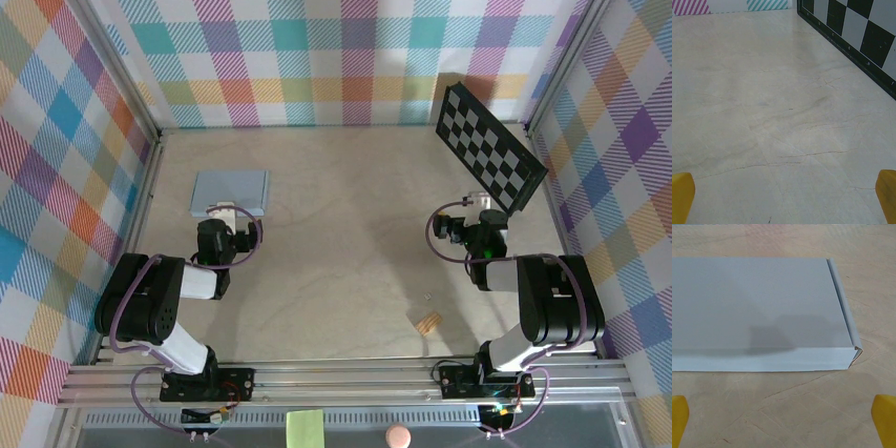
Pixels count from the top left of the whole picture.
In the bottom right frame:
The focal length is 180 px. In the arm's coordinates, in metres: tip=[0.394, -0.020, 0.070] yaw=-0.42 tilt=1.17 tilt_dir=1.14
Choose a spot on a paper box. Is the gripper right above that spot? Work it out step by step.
Paper box: at (739, 308)
Spot straight below the gripper: (777, 431)
Error right in the picture ≈ -0.035 m
Error up in the picture ≈ 0.093 m
Picture right, in the arm's axes = (cos(yaw), sin(yaw)) = (cos(-0.42), sin(-0.42)) = (0.913, -0.408)
Picture up, in the arm's axes = (-sin(yaw), cos(yaw)) = (0.408, 0.913)
Move = error right × picture right + error up × picture up = -0.035 × (0.913, -0.408) + 0.093 × (0.408, 0.913) = (0.006, 0.099) m
Goal = tip + move = (0.394, -0.020) + (0.006, 0.099) = (0.400, 0.079) m
Length of the move = √(0.006² + 0.099²) = 0.099 m
Lined up (within 0.02 m)? 0.099 ≥ 0.02, so no
